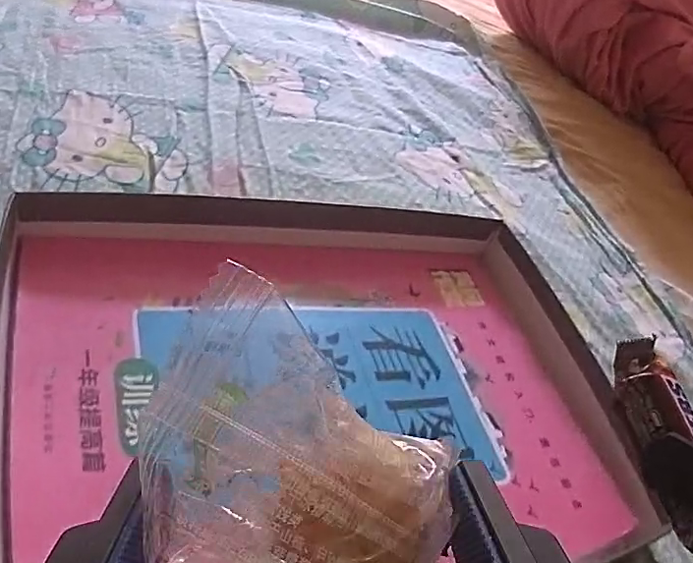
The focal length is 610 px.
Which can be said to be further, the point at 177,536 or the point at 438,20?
the point at 438,20

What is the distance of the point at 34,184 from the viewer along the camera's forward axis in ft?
1.034

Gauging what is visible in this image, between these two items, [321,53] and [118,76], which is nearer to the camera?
[118,76]

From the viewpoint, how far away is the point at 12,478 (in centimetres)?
19.4

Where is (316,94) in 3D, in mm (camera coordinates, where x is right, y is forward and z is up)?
(-24, 490, 156)

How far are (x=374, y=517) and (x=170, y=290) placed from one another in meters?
0.222

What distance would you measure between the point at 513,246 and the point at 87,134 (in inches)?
11.18

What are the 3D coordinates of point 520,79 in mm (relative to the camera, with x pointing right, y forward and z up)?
(220, 716, 256)

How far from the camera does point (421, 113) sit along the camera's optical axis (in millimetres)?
531

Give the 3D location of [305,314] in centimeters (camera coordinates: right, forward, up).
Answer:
(-2.1, 31.2, -1.7)

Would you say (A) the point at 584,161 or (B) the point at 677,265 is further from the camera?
(A) the point at 584,161

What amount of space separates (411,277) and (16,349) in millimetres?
226

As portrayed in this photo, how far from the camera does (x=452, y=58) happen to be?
66.7cm

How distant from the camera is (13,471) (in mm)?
196

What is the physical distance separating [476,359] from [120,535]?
0.272 metres

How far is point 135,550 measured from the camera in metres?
0.087

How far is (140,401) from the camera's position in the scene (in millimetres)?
244

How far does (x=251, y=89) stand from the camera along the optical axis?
46.1 cm

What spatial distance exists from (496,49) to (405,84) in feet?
0.908

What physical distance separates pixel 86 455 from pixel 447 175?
352 millimetres

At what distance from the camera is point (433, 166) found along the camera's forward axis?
0.477 metres

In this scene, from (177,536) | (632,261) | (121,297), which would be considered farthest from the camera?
(632,261)

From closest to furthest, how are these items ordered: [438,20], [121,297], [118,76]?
[121,297]
[118,76]
[438,20]
